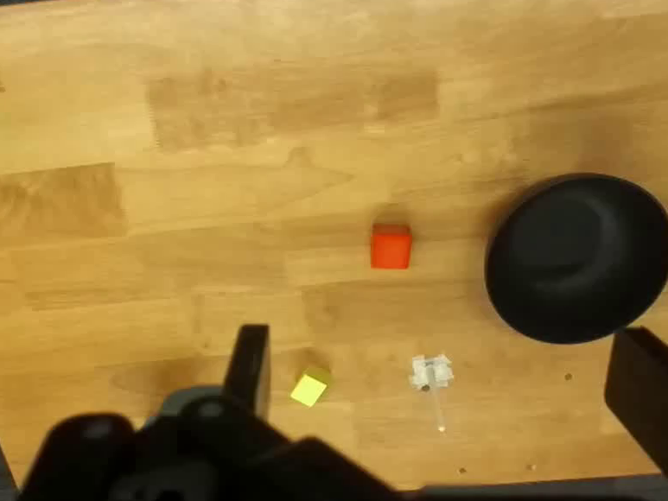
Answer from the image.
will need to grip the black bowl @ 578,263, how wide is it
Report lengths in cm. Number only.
16
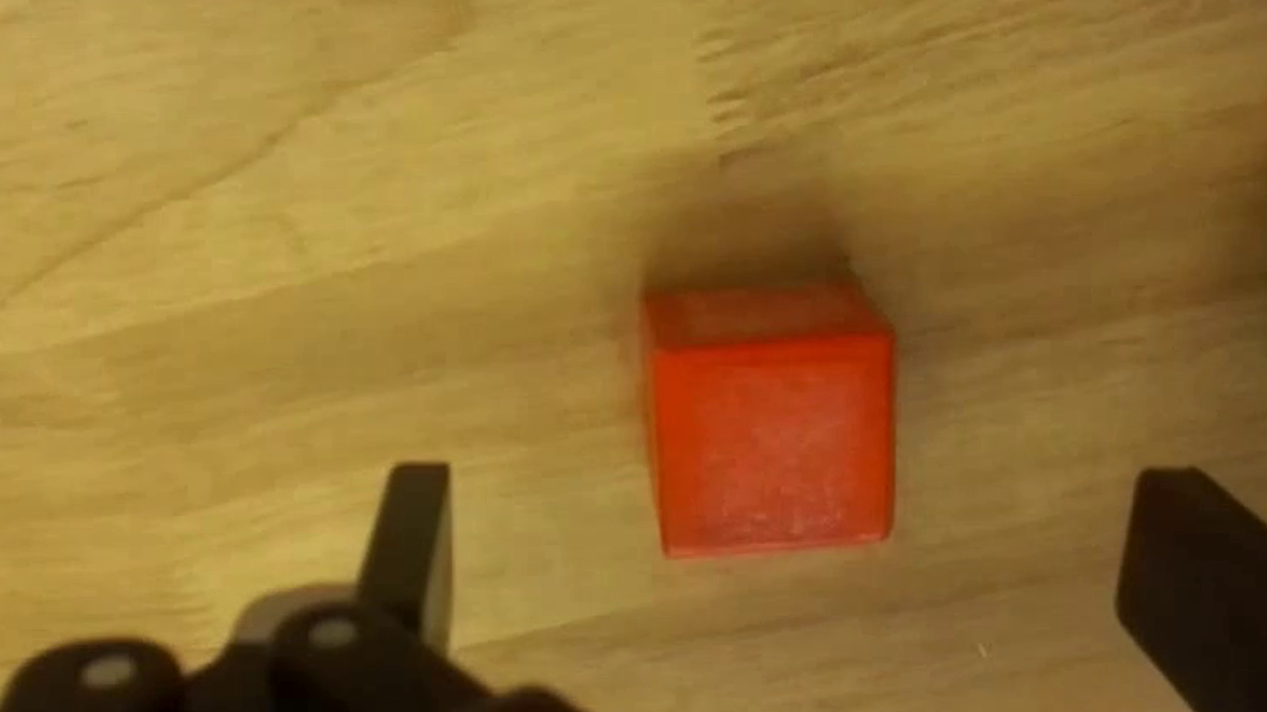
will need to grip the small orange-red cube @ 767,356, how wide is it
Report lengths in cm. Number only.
4
